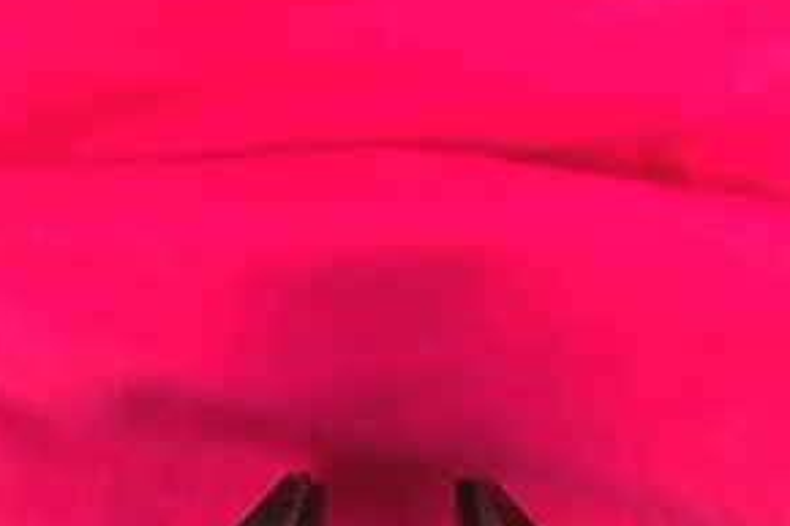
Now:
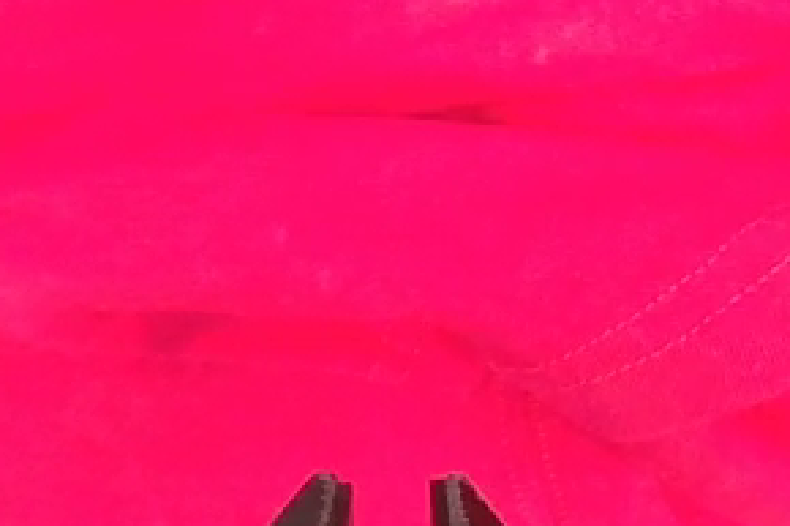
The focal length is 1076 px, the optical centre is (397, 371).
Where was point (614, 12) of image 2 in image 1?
out of view
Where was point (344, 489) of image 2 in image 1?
on the gripper
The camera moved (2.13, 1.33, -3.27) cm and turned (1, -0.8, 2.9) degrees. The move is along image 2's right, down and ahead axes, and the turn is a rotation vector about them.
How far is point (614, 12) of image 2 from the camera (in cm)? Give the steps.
Match in image 1: out of view, so can't triangulate
Depth by eye ≈ 16.9 cm
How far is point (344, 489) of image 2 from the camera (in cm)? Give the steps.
Match in image 1: it moves with the camera, so can't triangulate
Depth by eye ≈ 13.9 cm
